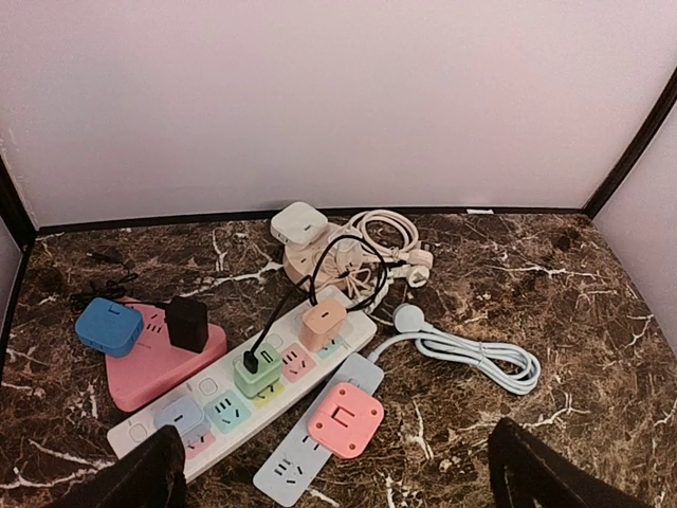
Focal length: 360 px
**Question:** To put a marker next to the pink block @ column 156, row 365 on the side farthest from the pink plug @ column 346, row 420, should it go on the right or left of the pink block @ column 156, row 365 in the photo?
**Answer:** left

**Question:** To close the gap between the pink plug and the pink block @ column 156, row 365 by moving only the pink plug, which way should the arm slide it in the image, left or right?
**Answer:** left

